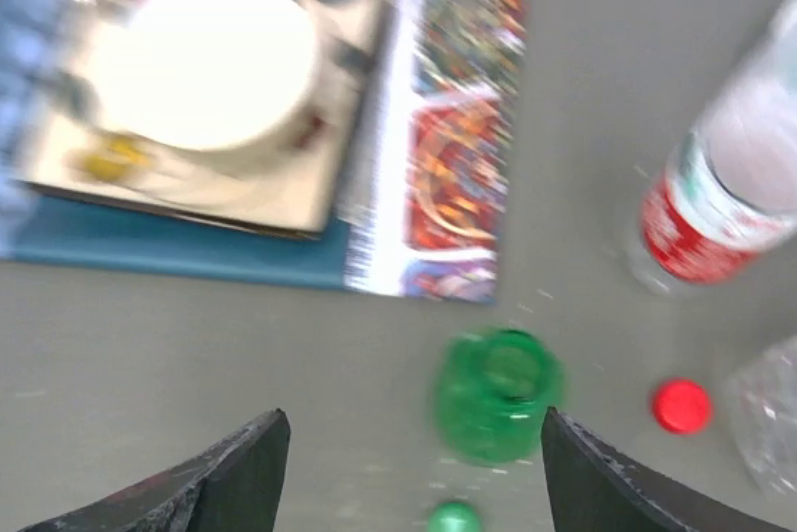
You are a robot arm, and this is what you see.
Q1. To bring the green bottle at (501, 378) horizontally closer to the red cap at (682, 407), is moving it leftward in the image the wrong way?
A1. Yes.

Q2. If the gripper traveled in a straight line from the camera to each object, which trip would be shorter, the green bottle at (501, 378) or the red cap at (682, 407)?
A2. The green bottle.

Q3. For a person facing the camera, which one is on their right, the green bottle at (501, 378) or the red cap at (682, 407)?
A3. The green bottle.

